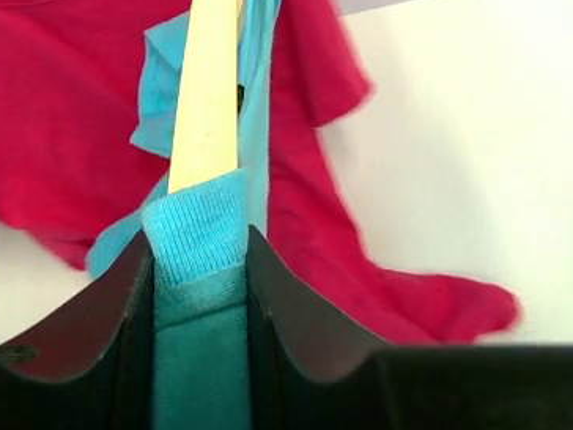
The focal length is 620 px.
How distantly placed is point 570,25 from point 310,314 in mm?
746

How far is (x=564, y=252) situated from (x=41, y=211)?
0.461 m

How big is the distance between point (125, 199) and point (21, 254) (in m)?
0.210

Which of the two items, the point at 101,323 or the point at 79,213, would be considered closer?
the point at 101,323

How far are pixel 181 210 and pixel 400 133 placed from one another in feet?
1.917

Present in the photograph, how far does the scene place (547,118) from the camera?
660 mm

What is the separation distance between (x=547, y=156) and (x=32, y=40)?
0.495 metres

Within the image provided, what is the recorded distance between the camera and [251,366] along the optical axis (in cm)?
11.0

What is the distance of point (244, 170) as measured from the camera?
5.25 inches

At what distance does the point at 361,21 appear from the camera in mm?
801

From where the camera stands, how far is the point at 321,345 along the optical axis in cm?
8.1

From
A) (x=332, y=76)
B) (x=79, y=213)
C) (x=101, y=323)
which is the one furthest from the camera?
(x=79, y=213)

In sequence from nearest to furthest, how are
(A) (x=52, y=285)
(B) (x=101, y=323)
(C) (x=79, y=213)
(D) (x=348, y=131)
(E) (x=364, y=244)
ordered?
1. (B) (x=101, y=323)
2. (C) (x=79, y=213)
3. (E) (x=364, y=244)
4. (A) (x=52, y=285)
5. (D) (x=348, y=131)

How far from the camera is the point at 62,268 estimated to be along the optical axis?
669 millimetres

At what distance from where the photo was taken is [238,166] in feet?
0.466

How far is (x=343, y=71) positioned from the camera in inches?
18.53

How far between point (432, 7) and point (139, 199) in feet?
1.521

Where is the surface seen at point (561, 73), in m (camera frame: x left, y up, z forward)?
(-0.296, 0.155, 0.690)

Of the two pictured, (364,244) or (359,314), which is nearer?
(359,314)

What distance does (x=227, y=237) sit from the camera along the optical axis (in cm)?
12.6

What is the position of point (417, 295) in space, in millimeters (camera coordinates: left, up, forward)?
(-114, -70, 565)

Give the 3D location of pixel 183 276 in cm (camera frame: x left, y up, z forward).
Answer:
(2.1, -1.2, 12.3)

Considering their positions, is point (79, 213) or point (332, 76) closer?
point (332, 76)
